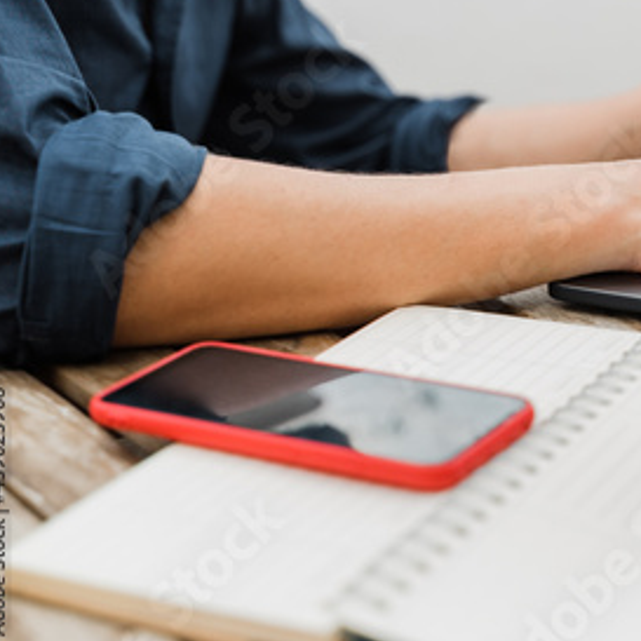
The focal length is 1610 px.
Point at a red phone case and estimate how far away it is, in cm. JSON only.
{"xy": [301, 447], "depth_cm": 51.9}
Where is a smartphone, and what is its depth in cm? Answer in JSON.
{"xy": [315, 414], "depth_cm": 53.9}
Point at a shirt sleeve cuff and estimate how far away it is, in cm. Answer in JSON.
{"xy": [95, 226], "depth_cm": 59.8}
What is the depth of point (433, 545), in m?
0.479
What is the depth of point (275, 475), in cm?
52.0
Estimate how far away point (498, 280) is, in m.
0.669
